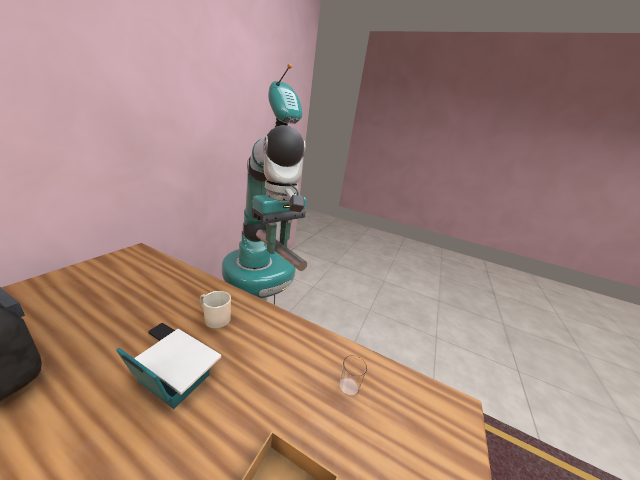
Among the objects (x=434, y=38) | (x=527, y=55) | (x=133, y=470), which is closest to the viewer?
(x=133, y=470)

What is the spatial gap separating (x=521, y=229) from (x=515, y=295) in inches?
66.25

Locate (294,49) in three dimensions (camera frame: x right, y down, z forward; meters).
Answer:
(-0.224, -1.670, 2.186)

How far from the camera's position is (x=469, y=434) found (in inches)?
25.90

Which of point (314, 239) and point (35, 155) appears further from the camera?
point (314, 239)

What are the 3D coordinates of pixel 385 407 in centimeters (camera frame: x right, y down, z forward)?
(18.2, 46.5, 69.2)

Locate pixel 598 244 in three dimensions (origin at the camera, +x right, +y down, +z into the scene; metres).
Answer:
(4.147, 0.067, 3.712)

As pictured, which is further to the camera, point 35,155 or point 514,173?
point 514,173

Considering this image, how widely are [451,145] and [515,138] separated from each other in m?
0.849

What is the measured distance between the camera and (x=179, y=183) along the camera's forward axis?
62.38 inches

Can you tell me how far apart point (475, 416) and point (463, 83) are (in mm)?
4565

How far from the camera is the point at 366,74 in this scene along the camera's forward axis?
4.314 metres

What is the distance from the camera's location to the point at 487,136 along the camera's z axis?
3.870 m

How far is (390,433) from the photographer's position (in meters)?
0.633

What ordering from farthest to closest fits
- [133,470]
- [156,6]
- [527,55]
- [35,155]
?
1. [527,55]
2. [156,6]
3. [35,155]
4. [133,470]

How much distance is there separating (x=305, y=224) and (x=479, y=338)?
274.5 centimetres

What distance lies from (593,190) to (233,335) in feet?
16.696

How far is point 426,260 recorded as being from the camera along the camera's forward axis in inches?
137.49

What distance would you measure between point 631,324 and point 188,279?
4.398 meters

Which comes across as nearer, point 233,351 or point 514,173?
point 233,351

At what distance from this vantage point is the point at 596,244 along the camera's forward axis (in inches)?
146.53

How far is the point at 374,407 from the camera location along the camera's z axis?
687mm

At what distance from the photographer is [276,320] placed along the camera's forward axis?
0.932 m
